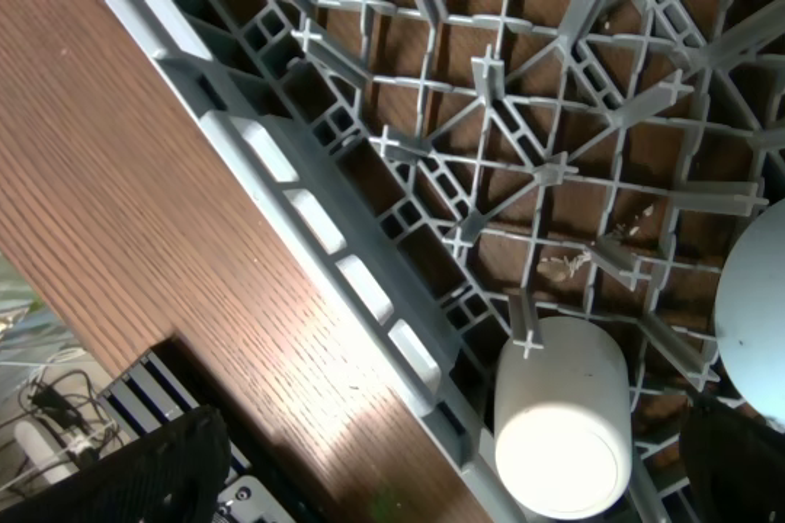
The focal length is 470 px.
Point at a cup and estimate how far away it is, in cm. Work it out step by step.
Location: (561, 422)
Edge pixels: (494, 418), (630, 418)
Size in the image = 630 - 494 = 136 px
True size: about 6.0 cm
Distance = focal length * true size / size in the image = 470 * 6.0 / 136 = 20.7 cm
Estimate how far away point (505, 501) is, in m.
0.217
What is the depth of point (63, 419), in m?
1.256
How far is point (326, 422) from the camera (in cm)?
33.0
